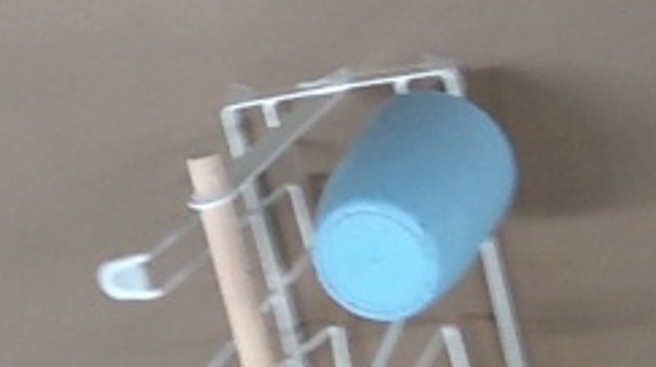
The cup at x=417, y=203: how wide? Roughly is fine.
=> 0.07 m
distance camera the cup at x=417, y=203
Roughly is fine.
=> 0.41 m
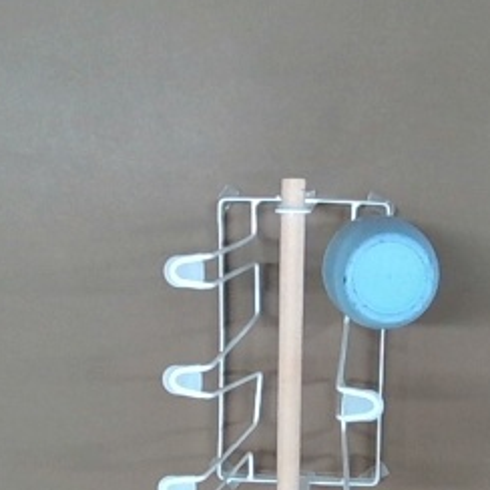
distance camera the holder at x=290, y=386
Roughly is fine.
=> 0.45 m
